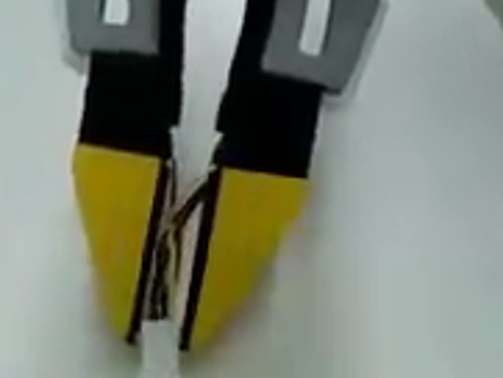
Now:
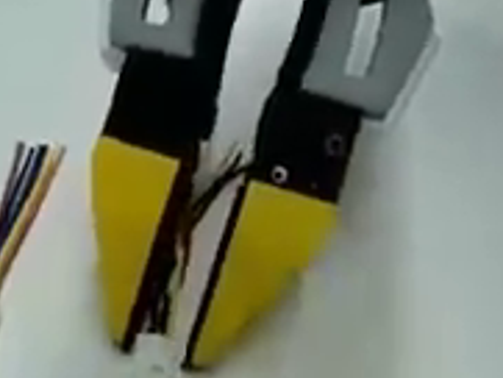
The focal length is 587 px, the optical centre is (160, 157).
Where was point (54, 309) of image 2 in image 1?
out of view
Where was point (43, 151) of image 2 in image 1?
out of view
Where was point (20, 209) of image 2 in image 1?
out of view
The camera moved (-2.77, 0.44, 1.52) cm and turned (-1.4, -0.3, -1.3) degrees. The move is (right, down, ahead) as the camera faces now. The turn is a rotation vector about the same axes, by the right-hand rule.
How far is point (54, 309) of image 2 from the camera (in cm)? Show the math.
Match in image 1: out of view, so can't triangulate
Depth ≈ 14.7 cm
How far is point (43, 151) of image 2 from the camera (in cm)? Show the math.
Match in image 1: out of view, so can't triangulate
Depth ≈ 18.7 cm
